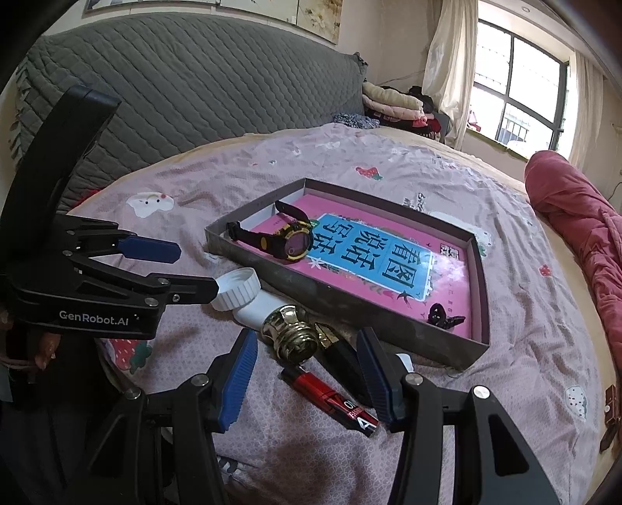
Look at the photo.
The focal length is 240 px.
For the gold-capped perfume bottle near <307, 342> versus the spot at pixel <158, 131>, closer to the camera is the gold-capped perfume bottle near <307, 342>.
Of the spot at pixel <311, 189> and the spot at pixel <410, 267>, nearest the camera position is the spot at pixel <410, 267>.
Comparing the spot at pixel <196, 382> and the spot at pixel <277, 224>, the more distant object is the spot at pixel <277, 224>.
